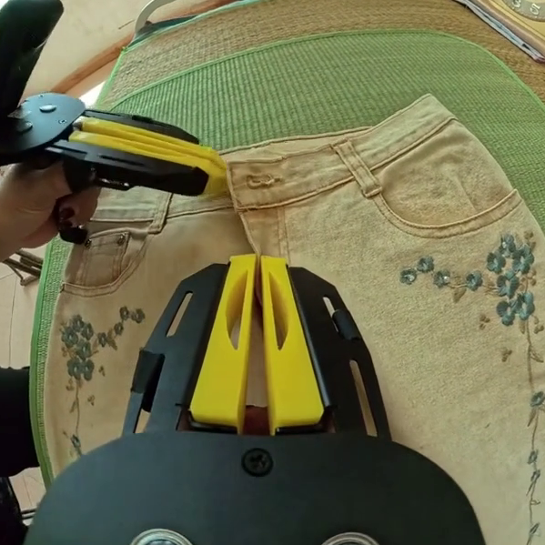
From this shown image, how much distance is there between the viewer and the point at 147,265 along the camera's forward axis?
0.163 metres

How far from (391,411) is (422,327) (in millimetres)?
47

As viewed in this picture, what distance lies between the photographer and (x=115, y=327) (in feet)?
0.506

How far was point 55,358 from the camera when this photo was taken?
0.509 ft

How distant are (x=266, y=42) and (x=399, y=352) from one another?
1.159 ft

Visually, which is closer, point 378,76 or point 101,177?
point 101,177

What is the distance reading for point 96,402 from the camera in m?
0.141

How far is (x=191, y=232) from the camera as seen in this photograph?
165 mm

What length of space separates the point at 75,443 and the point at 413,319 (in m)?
0.249

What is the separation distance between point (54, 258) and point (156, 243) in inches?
5.10

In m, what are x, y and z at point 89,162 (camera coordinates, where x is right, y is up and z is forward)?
(-0.094, 0.057, 0.104)

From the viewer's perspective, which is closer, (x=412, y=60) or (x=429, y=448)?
(x=429, y=448)

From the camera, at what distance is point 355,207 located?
0.150 m

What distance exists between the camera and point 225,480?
4.2 cm

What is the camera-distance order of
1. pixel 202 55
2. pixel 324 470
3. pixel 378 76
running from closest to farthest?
pixel 324 470
pixel 378 76
pixel 202 55

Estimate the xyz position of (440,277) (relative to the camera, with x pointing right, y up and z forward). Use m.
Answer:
(0.095, -0.003, 0.128)

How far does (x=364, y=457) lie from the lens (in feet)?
0.153

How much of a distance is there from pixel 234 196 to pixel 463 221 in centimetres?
14.6

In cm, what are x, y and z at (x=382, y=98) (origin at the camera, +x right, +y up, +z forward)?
(9.6, 14.6, 17.8)

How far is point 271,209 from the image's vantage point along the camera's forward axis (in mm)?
161

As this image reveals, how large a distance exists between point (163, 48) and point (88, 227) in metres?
0.348

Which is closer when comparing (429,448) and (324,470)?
(324,470)

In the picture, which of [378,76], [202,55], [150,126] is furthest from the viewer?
[202,55]
